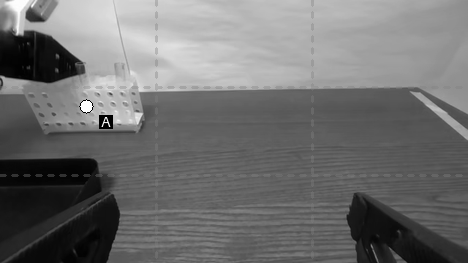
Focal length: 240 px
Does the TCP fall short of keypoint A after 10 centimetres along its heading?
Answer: yes
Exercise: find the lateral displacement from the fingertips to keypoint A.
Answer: left 27.2 centimetres
